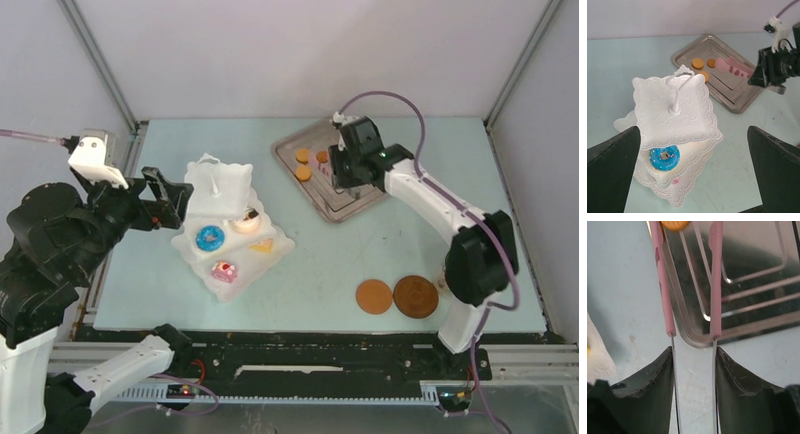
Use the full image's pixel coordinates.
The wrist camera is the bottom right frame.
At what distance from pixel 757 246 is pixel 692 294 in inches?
4.48

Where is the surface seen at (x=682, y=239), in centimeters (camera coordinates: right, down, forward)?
(-1.5, -12.9, 27.7)

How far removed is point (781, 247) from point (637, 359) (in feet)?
0.906

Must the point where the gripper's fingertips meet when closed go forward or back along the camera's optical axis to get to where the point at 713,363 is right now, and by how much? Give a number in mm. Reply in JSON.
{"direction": "forward", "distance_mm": 152}

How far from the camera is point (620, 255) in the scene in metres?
0.293

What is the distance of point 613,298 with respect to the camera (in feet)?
1.002

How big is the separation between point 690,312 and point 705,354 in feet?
0.229

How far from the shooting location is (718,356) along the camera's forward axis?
12.0cm

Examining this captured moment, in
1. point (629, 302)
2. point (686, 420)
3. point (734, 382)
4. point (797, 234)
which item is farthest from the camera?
point (686, 420)

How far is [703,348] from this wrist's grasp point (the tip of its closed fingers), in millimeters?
153

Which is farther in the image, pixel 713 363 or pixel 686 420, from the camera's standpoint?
pixel 686 420

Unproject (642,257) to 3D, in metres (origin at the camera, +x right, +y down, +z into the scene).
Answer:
(-0.076, -0.106, 0.289)

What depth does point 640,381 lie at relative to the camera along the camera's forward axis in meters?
0.082

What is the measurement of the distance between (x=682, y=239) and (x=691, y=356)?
177mm

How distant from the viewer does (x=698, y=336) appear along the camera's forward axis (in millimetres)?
294

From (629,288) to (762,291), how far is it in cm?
20.3

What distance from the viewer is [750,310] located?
0.923 feet

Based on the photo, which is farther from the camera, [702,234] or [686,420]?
[686,420]

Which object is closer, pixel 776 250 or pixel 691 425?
pixel 776 250

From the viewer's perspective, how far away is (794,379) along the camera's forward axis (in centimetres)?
29.0

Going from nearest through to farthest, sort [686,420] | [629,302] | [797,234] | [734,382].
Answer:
1. [734,382]
2. [797,234]
3. [629,302]
4. [686,420]

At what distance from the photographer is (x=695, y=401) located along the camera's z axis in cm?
31.6

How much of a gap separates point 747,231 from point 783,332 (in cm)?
15.4

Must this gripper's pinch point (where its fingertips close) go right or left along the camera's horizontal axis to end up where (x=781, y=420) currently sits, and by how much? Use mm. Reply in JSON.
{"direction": "right", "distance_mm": 18}

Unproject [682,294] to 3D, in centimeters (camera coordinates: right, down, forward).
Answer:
(-1.7, -5.0, 28.9)

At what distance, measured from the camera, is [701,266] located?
11.04 inches

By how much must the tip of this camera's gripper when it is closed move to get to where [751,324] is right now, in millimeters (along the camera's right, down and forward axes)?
(86, -22, 133)
